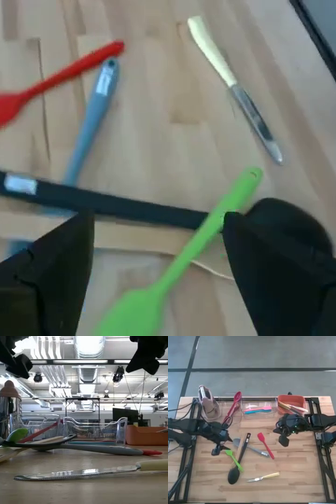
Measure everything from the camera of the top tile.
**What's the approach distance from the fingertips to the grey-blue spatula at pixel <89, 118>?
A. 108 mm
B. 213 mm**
B.

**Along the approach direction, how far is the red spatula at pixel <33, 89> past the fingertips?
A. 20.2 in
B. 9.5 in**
B.

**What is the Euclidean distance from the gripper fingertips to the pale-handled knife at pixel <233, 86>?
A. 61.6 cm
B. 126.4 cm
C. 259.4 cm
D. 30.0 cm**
D.

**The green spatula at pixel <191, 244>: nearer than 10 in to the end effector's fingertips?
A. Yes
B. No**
A.

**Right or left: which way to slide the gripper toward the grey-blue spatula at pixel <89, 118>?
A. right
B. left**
B.

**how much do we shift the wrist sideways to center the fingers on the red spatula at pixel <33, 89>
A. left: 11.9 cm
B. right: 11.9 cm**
A.

